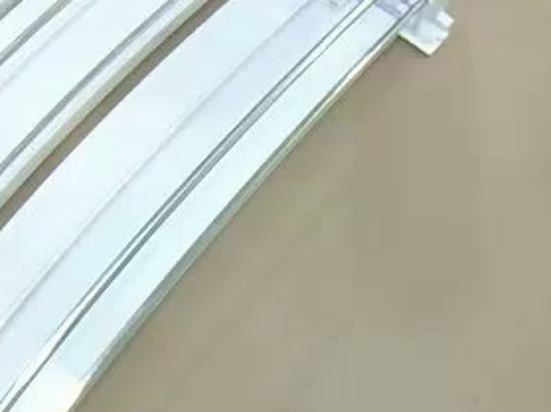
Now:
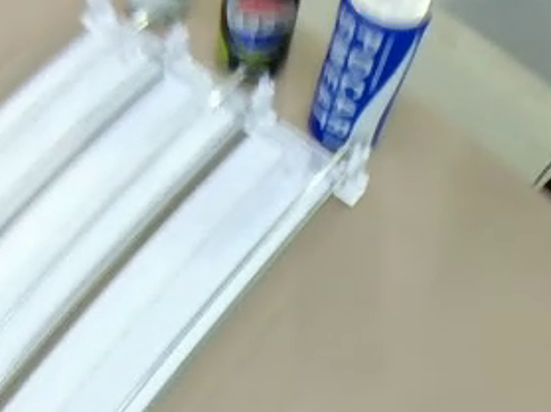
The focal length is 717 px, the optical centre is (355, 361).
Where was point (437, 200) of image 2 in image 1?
[546, 54]
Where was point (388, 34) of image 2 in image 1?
out of view
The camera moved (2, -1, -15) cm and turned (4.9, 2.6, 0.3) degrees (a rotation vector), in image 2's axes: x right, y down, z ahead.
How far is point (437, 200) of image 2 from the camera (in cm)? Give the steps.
Match in image 1: (546, 54)
Lens distortion: too large to triangulate
Estimated depth ≈ 47.6 cm
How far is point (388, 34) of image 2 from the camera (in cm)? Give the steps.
Match in image 1: out of view, so can't triangulate
Estimated depth ≈ 36.1 cm
